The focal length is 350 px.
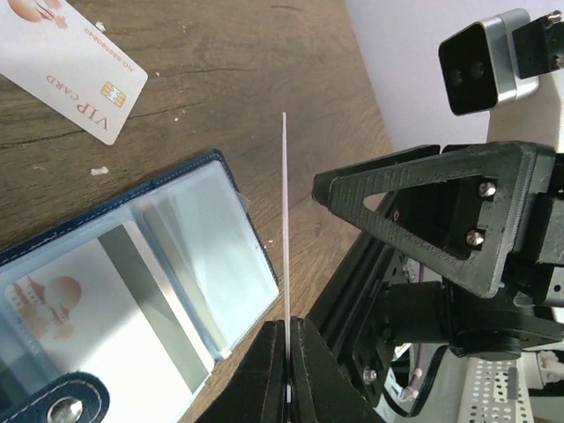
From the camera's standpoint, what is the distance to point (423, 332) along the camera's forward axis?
0.33 metres

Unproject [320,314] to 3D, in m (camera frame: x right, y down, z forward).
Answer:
(0.029, 0.084, 0.292)

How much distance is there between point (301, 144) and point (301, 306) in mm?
147

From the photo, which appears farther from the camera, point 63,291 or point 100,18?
point 100,18

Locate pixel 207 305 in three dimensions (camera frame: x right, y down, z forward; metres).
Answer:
(-0.041, 0.047, 0.180)

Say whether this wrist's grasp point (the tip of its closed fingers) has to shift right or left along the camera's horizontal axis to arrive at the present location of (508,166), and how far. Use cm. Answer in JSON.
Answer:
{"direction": "right", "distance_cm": 7.9}

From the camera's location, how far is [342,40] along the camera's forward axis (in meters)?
0.47

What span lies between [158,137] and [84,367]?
11.9 centimetres

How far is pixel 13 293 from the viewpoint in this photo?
0.12 meters

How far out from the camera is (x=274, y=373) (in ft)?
0.21

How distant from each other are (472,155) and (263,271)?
0.14m

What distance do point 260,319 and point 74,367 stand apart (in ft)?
0.41

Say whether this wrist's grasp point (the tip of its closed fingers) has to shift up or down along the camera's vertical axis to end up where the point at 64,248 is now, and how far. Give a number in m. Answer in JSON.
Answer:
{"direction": "up", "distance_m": 0.022}

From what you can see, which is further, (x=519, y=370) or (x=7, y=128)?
(x=519, y=370)

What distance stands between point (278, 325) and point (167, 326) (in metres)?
0.09

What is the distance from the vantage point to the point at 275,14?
0.33m

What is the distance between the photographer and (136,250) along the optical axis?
0.15 m

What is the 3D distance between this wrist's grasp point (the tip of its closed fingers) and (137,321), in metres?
0.08

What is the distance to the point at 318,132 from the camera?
0.36 metres

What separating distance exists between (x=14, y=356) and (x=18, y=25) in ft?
0.43

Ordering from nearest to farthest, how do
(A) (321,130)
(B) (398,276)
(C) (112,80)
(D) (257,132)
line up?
1. (C) (112,80)
2. (D) (257,132)
3. (A) (321,130)
4. (B) (398,276)

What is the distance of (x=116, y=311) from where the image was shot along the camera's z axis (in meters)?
0.14

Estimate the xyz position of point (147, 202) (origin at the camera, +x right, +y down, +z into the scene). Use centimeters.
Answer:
(-6.6, -0.6, 16.4)

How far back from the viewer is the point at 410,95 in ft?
1.86

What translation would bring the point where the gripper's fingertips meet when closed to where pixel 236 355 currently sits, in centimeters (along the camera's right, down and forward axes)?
(-3.0, 5.1, 11.3)

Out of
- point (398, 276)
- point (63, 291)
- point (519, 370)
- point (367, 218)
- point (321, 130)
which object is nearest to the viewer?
point (63, 291)

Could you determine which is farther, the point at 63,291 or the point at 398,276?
the point at 398,276
